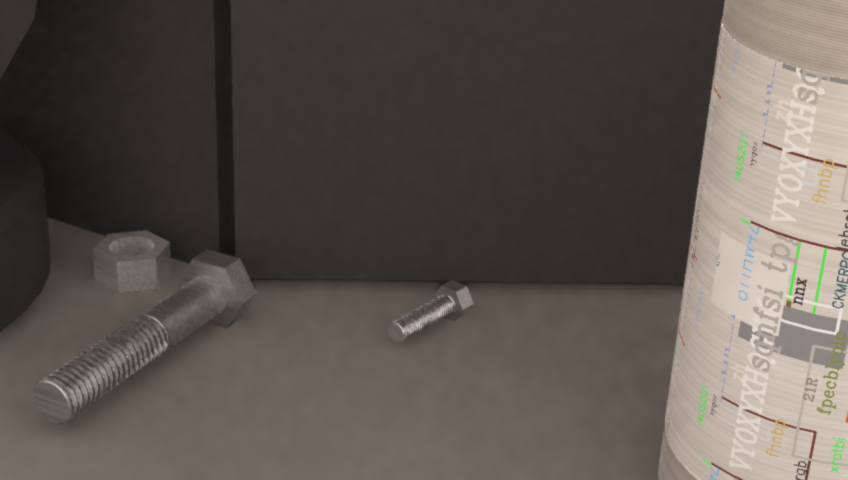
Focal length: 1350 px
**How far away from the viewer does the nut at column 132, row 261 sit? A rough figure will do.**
15 inches.

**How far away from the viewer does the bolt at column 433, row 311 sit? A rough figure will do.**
15 inches.

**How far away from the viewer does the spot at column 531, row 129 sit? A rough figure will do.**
15 inches.

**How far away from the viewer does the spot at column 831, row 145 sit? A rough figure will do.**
10 inches.

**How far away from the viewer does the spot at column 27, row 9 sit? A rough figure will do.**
13 inches.

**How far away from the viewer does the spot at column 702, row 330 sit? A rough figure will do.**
11 inches.

